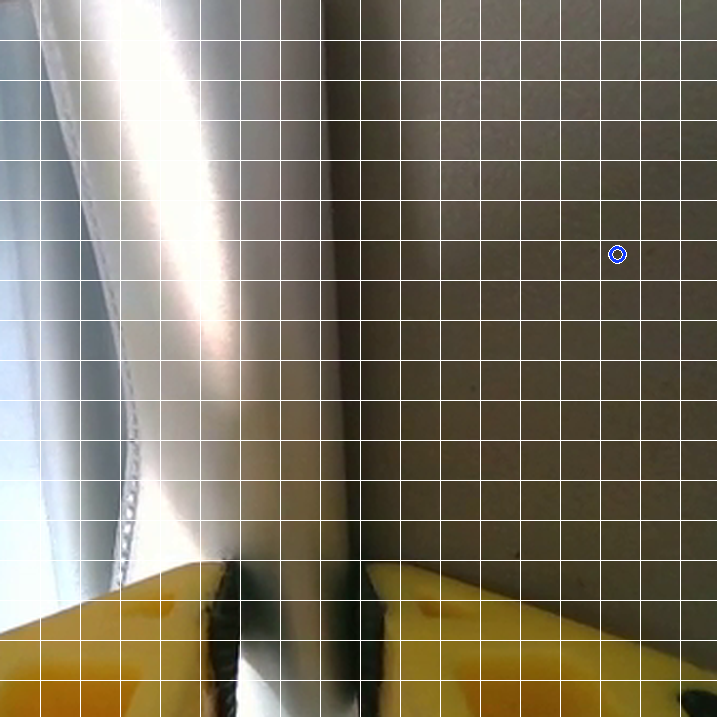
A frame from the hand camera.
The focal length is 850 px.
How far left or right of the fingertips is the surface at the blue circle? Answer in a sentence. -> In the left-right direction, the surface at the blue circle is displaced from the claw by 28 millimeters right.
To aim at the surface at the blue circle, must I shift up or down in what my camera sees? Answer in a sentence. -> Aiming the end effector at the surface at the blue circle requires, in the camera image, a move up.
